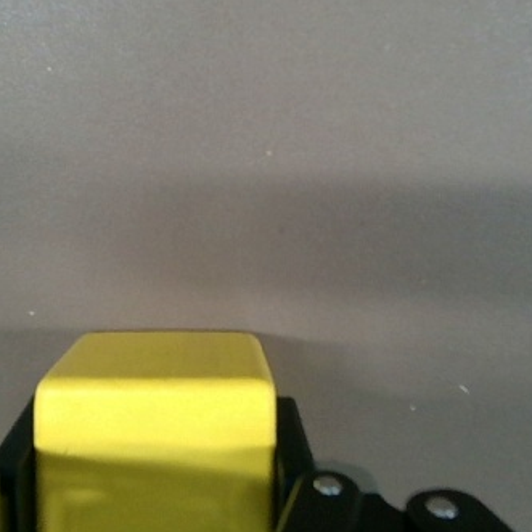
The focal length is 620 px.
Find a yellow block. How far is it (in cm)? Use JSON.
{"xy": [151, 420], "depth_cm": 13.3}
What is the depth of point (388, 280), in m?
0.17
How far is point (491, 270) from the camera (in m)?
0.17
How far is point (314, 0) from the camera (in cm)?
15.8
